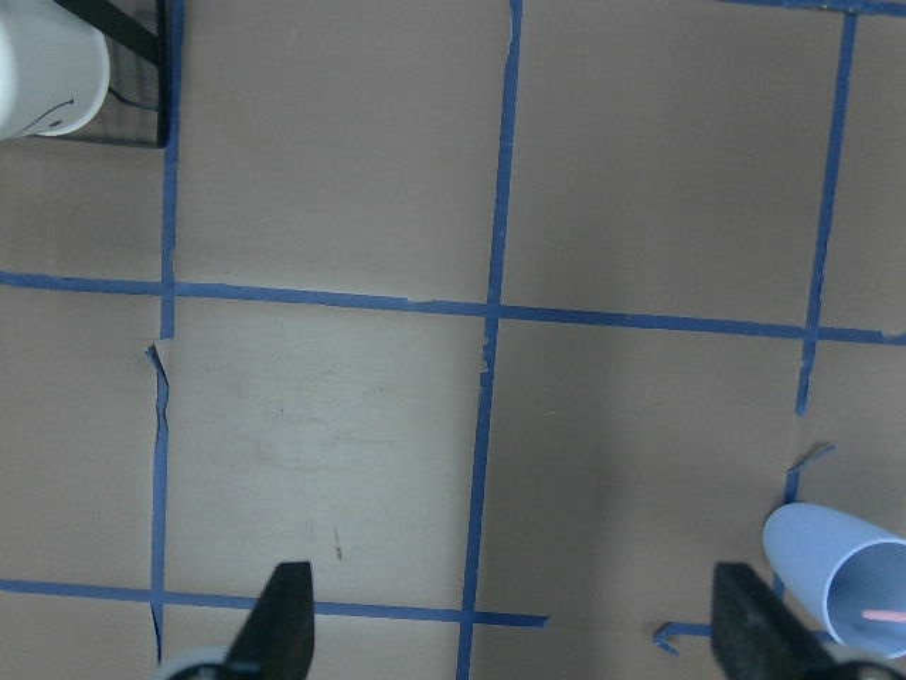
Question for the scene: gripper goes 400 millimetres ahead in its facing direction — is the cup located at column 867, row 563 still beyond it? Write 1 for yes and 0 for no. 0
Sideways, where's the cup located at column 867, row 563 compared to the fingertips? My estimate is 27.8 centimetres right.
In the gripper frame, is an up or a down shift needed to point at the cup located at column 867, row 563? You'd move down.
